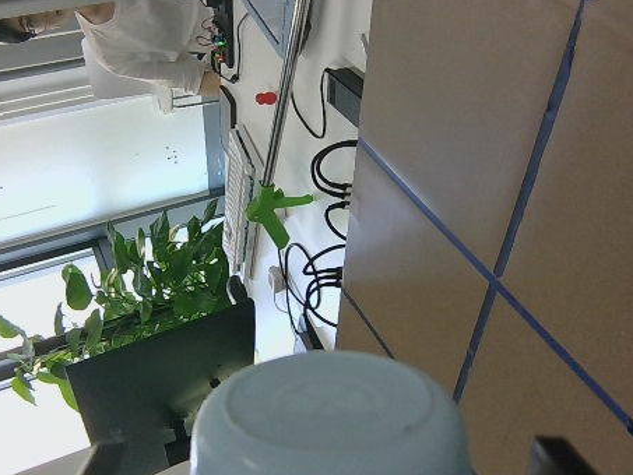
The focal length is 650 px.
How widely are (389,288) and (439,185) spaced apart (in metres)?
0.188

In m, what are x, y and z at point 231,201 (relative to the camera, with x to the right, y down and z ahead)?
(-0.191, -0.080, 1.442)

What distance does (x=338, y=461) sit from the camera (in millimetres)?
122

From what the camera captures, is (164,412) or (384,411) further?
(164,412)

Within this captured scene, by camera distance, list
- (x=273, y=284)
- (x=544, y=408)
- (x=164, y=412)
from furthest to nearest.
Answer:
(x=273, y=284) > (x=164, y=412) > (x=544, y=408)

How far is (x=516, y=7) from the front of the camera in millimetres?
458

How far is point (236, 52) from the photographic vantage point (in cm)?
122.3

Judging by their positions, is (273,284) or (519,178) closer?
(519,178)

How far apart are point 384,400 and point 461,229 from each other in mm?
473

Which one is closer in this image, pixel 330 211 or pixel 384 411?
pixel 384 411

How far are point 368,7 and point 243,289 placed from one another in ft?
3.192

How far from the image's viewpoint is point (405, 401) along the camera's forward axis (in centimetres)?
13.7

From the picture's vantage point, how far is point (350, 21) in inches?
31.86

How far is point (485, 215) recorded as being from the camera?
1.825ft

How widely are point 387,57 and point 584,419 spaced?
14.06 inches

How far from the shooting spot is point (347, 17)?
2.667 feet

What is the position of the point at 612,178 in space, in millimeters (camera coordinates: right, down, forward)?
(189, -38, 427)

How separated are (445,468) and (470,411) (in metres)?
0.576

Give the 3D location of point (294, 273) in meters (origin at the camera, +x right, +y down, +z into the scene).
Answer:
(-0.044, 0.069, 1.258)

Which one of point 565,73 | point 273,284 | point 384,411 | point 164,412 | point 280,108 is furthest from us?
point 273,284

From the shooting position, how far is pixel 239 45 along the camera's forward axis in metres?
1.197

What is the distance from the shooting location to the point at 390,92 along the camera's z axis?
63.5 centimetres

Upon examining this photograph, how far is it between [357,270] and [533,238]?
0.337m
